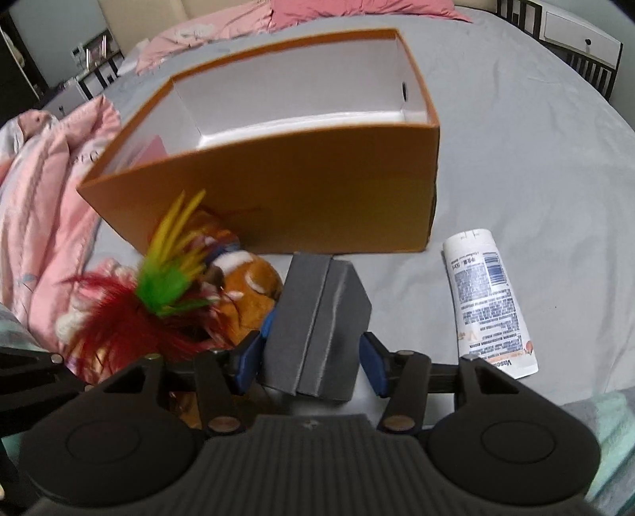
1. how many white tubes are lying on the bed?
there's one white tube on the bed.
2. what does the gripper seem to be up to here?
it seems to be picking up things from the bed, probably to put them in the open box.
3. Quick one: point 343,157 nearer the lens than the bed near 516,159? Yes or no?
Yes
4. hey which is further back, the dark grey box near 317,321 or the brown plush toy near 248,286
The brown plush toy
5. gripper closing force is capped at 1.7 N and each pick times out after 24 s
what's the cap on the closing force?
1.7 N
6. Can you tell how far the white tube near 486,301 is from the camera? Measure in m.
About 0.185 metres
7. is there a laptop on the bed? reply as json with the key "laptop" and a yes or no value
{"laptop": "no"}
